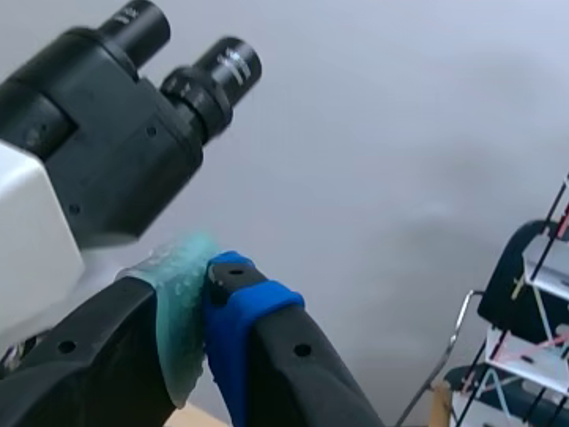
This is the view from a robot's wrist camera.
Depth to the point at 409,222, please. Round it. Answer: 134 centimetres
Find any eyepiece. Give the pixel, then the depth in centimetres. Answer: 216,66, 29 centimetres
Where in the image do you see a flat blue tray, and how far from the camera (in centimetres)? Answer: Flat blue tray not visible
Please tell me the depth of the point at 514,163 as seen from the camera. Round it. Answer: 131 centimetres
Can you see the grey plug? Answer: No
